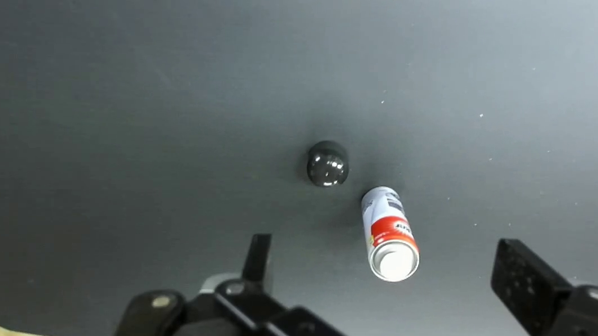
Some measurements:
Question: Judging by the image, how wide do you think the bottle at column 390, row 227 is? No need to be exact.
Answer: 2 inches

